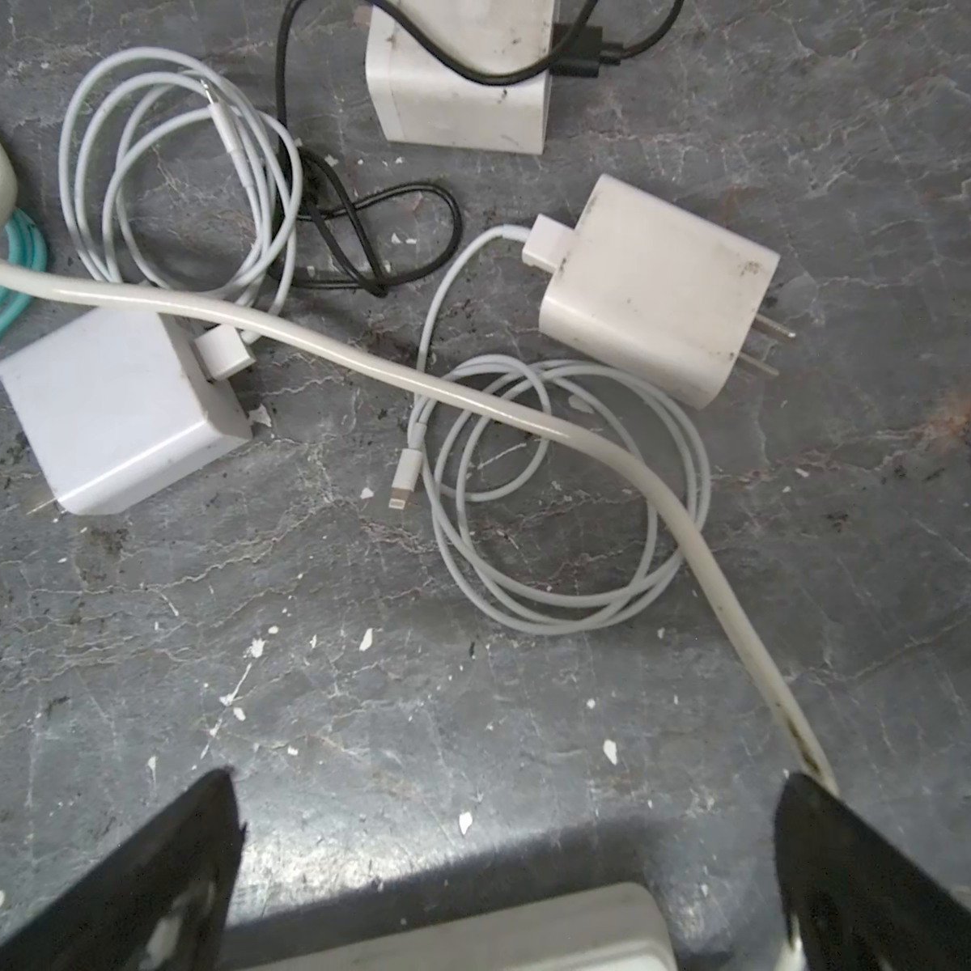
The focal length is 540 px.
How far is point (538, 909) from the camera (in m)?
0.16
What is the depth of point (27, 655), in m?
0.18
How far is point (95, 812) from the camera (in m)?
0.18
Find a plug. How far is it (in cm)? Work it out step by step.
Pixel: (659, 285)
Endpoints: (529, 235), (746, 335)
Apparent span = sqrt((746 - 529)^2 + (335 - 235)^2) = 239 px
Real span: about 7.2 cm
Distance = focal length * real span / apparent span = 540 * 7.2 / 239 = 16.3 cm
